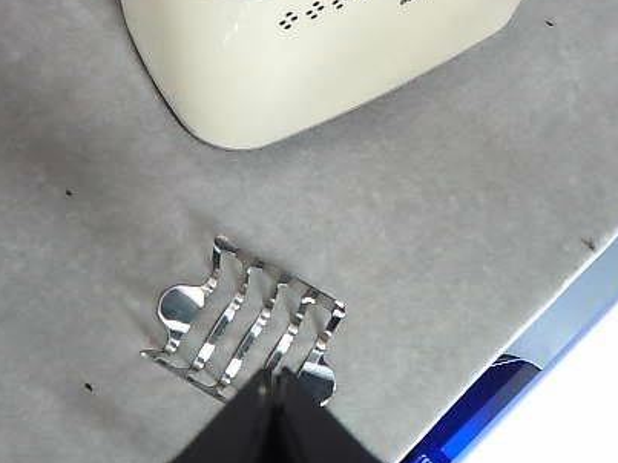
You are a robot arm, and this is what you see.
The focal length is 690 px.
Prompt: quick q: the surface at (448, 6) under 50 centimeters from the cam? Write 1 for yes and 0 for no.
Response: 1

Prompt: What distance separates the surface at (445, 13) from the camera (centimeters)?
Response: 39.2 centimeters

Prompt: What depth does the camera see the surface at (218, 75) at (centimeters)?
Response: 35.0 centimeters

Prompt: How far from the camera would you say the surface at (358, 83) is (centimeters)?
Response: 41.4 centimeters

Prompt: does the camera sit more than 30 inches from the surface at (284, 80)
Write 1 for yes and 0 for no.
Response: 0

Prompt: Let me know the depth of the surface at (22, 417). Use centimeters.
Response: 38.8 centimeters

